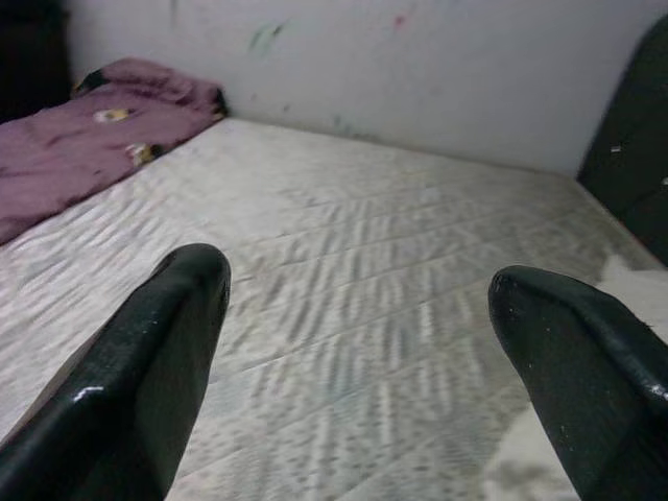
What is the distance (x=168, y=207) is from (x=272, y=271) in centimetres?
32.1

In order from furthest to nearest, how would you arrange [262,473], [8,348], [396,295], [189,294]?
[396,295] > [8,348] > [262,473] > [189,294]

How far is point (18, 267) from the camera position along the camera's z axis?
2.263ft

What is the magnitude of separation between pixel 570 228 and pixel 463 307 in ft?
1.855

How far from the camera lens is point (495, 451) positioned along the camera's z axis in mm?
518

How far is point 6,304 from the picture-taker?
0.618 meters

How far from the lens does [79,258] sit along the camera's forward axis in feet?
2.397

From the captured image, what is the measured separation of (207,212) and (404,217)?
1.519 ft

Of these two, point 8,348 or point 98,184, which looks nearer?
point 8,348

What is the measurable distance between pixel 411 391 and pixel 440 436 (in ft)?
0.234

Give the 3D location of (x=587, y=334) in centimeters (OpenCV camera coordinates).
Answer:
(4.1, 1.4, 6.8)

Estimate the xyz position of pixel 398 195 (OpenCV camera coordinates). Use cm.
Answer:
(16.7, -14.8, 114.3)

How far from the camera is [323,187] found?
111.8cm

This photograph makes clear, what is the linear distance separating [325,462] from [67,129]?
1.143 metres

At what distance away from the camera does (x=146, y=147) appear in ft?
3.675

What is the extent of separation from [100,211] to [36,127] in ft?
1.610

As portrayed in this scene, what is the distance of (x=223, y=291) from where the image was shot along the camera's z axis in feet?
0.333

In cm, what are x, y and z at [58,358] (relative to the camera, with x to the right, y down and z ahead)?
(-36.2, 14.2, 54.8)

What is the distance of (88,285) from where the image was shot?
0.674m

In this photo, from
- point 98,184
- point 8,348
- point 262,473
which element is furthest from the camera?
point 98,184

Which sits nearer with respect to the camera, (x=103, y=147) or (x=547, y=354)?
(x=547, y=354)

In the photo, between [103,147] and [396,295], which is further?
[103,147]

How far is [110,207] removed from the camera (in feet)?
2.917
